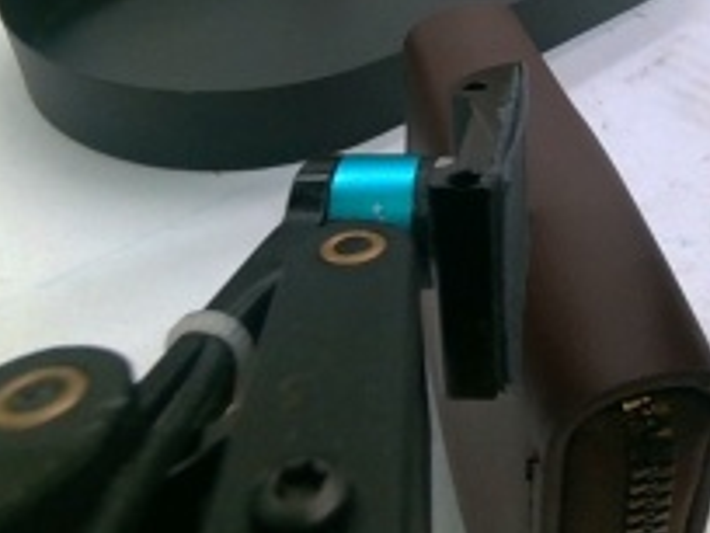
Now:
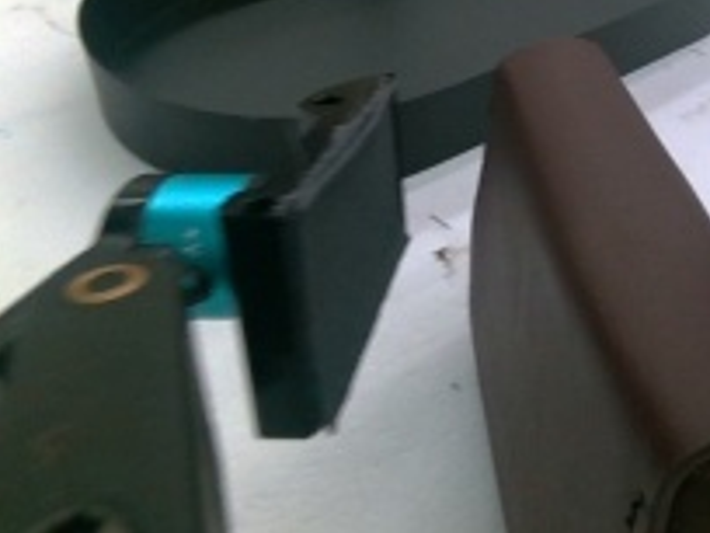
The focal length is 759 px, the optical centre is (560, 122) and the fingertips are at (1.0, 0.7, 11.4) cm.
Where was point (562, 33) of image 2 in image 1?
out of view
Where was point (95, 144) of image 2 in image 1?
[22, 125]
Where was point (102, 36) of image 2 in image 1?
[23, 12]
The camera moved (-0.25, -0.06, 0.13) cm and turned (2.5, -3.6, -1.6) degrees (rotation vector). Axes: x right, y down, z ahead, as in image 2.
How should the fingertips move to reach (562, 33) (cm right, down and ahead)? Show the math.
Match in image 1: out of view, so can't triangulate
Depth: about 33.1 cm
Right of the camera = (x - centre x) * depth / focal length = (562 - 560) * 33.1 / 759 = 0.1 cm
Down from the camera = (y - centre y) * depth / focal length = (33 - 122) * 33.1 / 759 = -3.9 cm
Offset = (right, down, depth) - fingertips = (0.1, -3.9, 33.1) - (1.0, 0.7, 11.4) = (-0.9, -4.6, 21.7) cm
Between the fingers? no
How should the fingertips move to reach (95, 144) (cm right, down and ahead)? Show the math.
Match in image 1: (22, 125)
Lens distortion: small
With the camera's turn undone = (22, 125) rotated by (-2.5, 3.6, 1.6) degrees = (90, 144)
Disparity in x = 90 - 95 = -5 px, too small to triangulate
Depth: about 24.5 cm
Right of the camera: about -15.2 cm
Down from the camera: about 0.7 cm
Offset = (right, down, depth) - fingertips = (-15.2, 0.7, 24.5) - (1.0, 0.7, 11.4) = (-16.2, 0.0, 13.1) cm
Between the fingers? no
